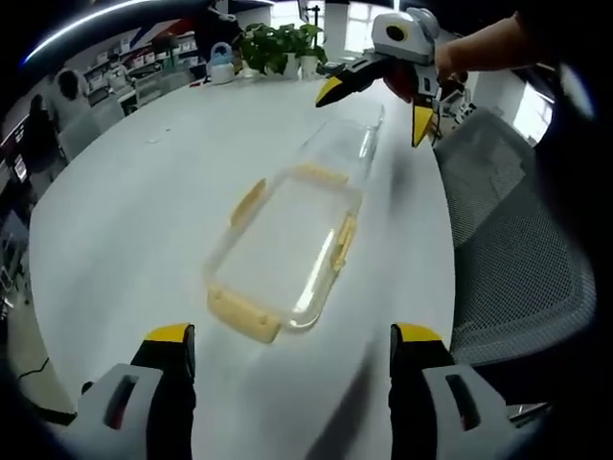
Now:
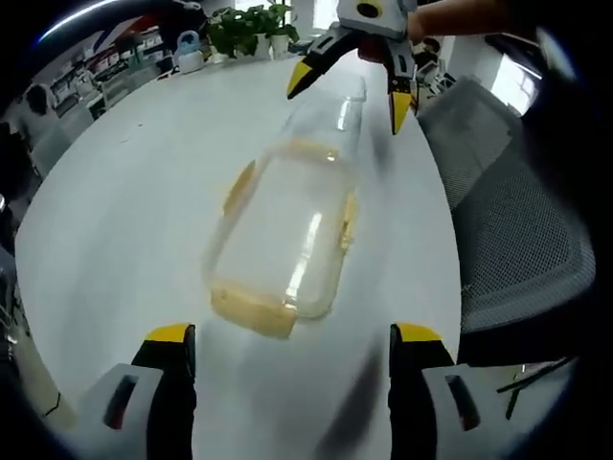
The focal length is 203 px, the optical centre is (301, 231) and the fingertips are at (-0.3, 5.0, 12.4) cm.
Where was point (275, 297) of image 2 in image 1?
[265, 305]
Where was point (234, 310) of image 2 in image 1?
[227, 311]
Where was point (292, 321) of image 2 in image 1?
[276, 329]
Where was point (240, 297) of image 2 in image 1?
[235, 301]
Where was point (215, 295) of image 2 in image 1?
[210, 297]
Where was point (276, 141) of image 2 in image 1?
[291, 162]
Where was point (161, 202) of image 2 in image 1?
[177, 205]
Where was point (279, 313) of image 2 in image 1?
[264, 321]
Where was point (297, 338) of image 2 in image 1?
[281, 345]
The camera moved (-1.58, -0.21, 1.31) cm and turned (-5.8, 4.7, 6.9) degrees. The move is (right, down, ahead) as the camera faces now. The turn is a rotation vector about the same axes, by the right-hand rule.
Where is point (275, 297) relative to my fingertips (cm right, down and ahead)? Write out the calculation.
Same point in image 1: (265, 305)
Lens distortion: small
Corrected for the turn = (265, 305) rotated by (5.8, -4.7, -6.9) degrees = (257, 288)
Shift in x = 257 − 275 = -18 px
Pixels from centre = 257 − 301 = -44 px
Depth = (focal length × move right − pixels from centre × move ahead) ÷ shift = (203 × (-1.58) − (-44) × 1.31) ÷ (-18) = (-320.74 − (-57.64)) ÷ (-18) = -263.1 ÷ (-18) = 14.6 cm
Right of the camera ≈ -1.9 cm
Down from the camera ≈ 4.9 cm
From the fingertips = (right, down, depth) − fingertips = (-1.9, 4.9, 14.6) − (-0.3, 5.0, 12.4) = (-1.6, -0.1, 2.2) cm
Between the fingers? no
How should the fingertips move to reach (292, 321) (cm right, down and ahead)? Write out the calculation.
Same point in image 1: (276, 329)
Lens distortion: small
Corrected for the turn = (276, 329) rotated by (5.8, -4.7, -6.9) degrees = (271, 309)
Shift in x = 271 − 292 = -21 px
Pixels from centre = 271 − 301 = -30 px
Depth = (focal length × move right − pixels from centre × move ahead) ÷ shift = (203 × (-1.58) − (-30) × 1.31) ÷ (-21) = (-320.74 − (-39.3)) ÷ (-21) = -281.44 ÷ (-21) = 13.4 cm
Right of the camera ≈ -0.6 cm
Down from the camera ≈ 6.4 cm
From the fingertips = (right, down, depth) − fingertips = (-0.6, 6.4, 13.4) − (-0.3, 5.0, 12.4) = (-0.3, 1.4, 1.0) cm
Between the fingers? maybe
